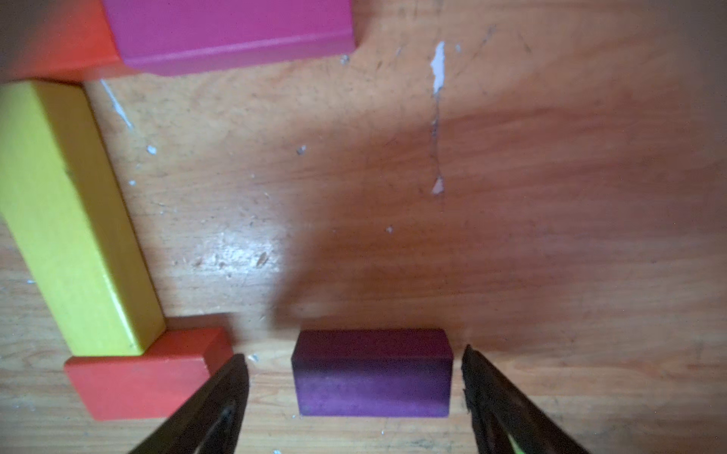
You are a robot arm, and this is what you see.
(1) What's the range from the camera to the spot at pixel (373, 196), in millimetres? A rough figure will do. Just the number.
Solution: 89
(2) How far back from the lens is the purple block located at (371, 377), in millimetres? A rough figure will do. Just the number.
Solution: 92
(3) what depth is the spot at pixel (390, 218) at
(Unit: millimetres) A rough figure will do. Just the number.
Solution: 90
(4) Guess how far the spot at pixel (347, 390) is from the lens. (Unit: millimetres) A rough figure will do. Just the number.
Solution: 94
